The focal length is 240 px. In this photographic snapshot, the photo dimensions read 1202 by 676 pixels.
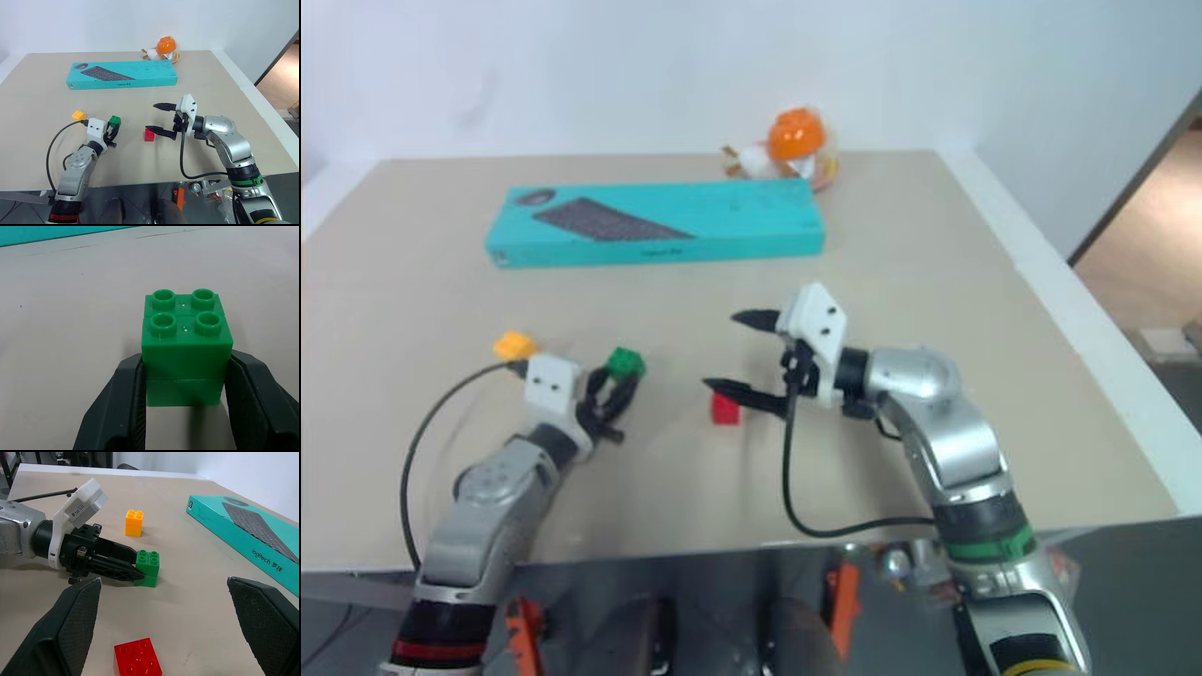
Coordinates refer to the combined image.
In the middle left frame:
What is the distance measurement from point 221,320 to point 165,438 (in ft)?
0.15

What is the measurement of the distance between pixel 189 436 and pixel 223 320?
0.04 m

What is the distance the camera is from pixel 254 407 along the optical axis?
0.218 feet

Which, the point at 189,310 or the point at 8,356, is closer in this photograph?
the point at 189,310

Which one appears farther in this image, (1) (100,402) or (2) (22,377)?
(2) (22,377)

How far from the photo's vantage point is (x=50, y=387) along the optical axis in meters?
0.11

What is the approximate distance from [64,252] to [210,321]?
0.19 m

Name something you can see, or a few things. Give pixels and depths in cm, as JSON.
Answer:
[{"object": "green cube", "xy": [185, 347], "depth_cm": 8.0}]

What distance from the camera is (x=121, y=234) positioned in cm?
26.2

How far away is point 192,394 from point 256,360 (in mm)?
30

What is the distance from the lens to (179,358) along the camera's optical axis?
0.274 ft

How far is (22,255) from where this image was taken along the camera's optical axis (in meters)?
0.22

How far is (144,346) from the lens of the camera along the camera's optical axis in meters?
0.08

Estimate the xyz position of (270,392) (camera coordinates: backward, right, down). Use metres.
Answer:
(-0.065, 0.034, 0.015)

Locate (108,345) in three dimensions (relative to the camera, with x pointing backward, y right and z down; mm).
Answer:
(-126, -21, 4)

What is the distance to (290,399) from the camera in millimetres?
62

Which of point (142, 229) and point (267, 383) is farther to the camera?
point (142, 229)

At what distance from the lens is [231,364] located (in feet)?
0.28
